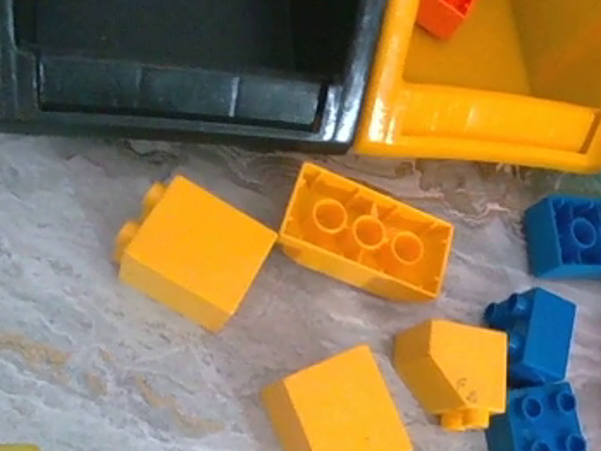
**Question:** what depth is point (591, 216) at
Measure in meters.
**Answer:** 0.292 meters

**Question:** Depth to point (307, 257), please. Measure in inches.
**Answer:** 9.7 inches

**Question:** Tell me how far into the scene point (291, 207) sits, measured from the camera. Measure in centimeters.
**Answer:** 24.2 centimeters

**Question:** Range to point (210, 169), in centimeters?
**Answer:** 26.3 centimeters

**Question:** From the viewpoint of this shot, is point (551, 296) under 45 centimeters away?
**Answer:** Yes

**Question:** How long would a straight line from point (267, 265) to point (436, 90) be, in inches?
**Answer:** 3.6 inches

